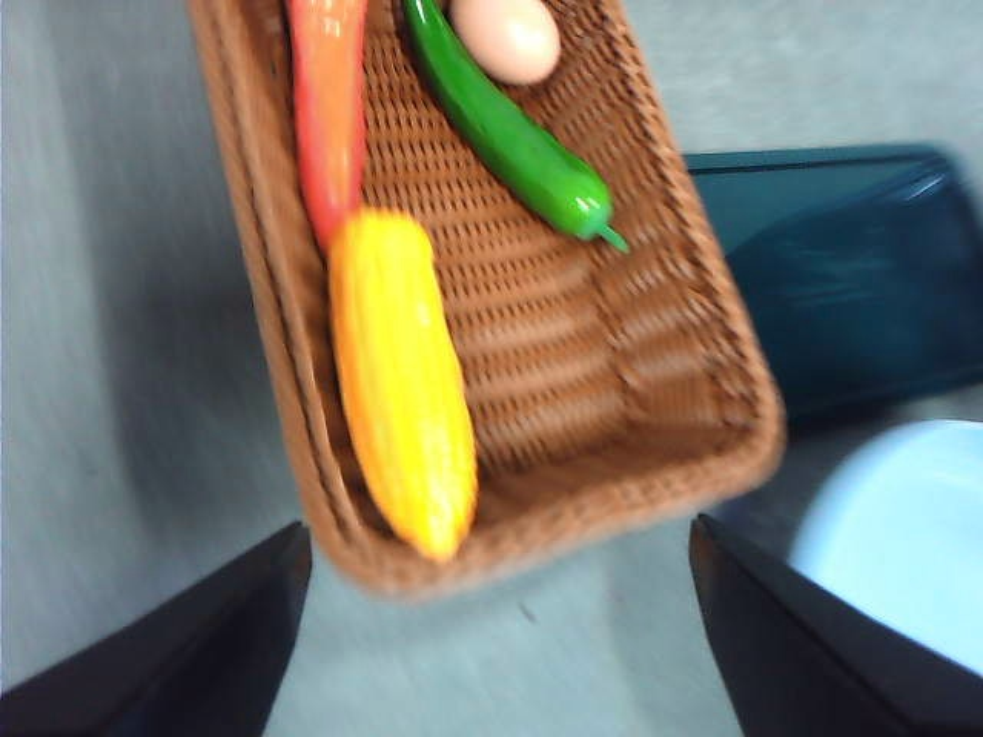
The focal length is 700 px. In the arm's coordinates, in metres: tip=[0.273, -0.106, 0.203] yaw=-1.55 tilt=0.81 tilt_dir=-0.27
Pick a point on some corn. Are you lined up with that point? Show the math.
Corn: at (400, 376)
Going straight down, the gripper lands at: (403, 600)
Error right in the image ≈ -0.007 m
Error up in the image ≈ 0.075 m
Image right, in the arm's axes = (cos(yaw), sin(yaw)) = (cos(-1.55), sin(-1.55)) = (0.021, -1.000)
Image up, in the arm's axes = (-sin(yaw), cos(yaw)) = (1.000, 0.021)
Move = error right · image right + error up · image up = -0.007 · (0.021, -1.000) + 0.075 · (1.000, 0.021) = (0.075, 0.009) m
Goal = tip + move = (0.273, -0.106) + (0.075, 0.009) = (0.348, -0.097) m
Distance to move = √(0.075² + 0.009²) = 0.076 m
Lined up (within 0.02 m)? 0.076 ≥ 0.02, so no
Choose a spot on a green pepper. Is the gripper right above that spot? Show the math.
Green pepper: at (509, 132)
Going straight down, the gripper lands at: (403, 600)
Error right in the image ≈ 0.040 m
Error up in the image ≈ 0.215 m
Image right, in the arm's axes = (cos(yaw), sin(yaw)) = (cos(-1.55), sin(-1.55)) = (0.021, -1.000)
Image up, in the arm's axes = (-sin(yaw), cos(yaw)) = (1.000, 0.021)
Move = error right · image right + error up · image up = 0.040 · (0.021, -1.000) + 0.215 · (1.000, 0.021) = (0.216, -0.035) m
Goal = tip + move = (0.273, -0.106) + (0.216, -0.035) = (0.489, -0.141) m
Distance to move = √(0.216² + (-0.035)²) = 0.219 m
Lined up (within 0.02 m)? 0.219 ≥ 0.02, so no
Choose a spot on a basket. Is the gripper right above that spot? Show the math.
Basket: at (699, 369)
Going straight down, the gripper lands at: (403, 600)
Error right in the image ≈ 0.133 m
Error up in the image ≈ 0.106 m
Image right, in the arm's axes = (cos(yaw), sin(yaw)) = (cos(-1.55), sin(-1.55)) = (0.021, -1.000)
Image up, in the arm's axes = (-sin(yaw), cos(yaw)) = (1.000, 0.021)
Move = error right · image right + error up · image up = 0.133 · (0.021, -1.000) + 0.106 · (1.000, 0.021) = (0.109, -0.131) m
Goal = tip + move = (0.273, -0.106) + (0.109, -0.131) = (0.382, -0.237) m
Distance to move = √(0.109² + (-0.131)²) = 0.170 m
Lined up (within 0.02 m)? 0.170 ≥ 0.02, so no
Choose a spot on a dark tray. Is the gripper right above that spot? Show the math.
Dark tray: at (837, 267)
Going straight down, the gripper lands at: (403, 600)
Error right in the image ≈ 0.255 m
Error up in the image ≈ 0.199 m
Image right, in the arm's axes = (cos(yaw), sin(yaw)) = (cos(-1.55), sin(-1.55)) = (0.021, -1.000)
Image up, in the arm's axes = (-sin(yaw), cos(yaw)) = (1.000, 0.021)
Move = error right · image right + error up · image up = 0.255 · (0.021, -1.000) + 0.199 · (1.000, 0.021) = (0.204, -0.251) m
Goal = tip + move = (0.273, -0.106) + (0.204, -0.251) = (0.477, -0.357) m
Distance to move = √(0.204² + (-0.251)²) = 0.323 m
Lined up (within 0.02 m)? 0.323 ≥ 0.02, so no
